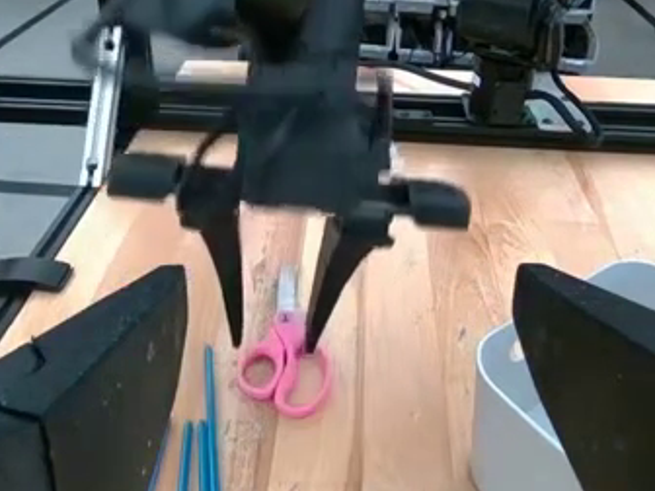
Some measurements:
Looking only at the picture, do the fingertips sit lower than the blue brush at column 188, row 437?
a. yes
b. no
b. no
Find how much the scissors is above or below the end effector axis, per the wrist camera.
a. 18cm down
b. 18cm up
a. 18cm down
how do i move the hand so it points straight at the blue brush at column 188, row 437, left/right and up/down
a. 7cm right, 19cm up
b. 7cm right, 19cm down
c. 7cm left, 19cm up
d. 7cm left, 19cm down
d. 7cm left, 19cm down
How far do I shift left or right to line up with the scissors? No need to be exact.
2cm left
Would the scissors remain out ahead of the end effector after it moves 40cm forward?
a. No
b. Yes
a. No
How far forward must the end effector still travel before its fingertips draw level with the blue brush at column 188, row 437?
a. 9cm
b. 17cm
b. 17cm
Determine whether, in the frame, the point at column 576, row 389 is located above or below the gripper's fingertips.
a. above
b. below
b. below
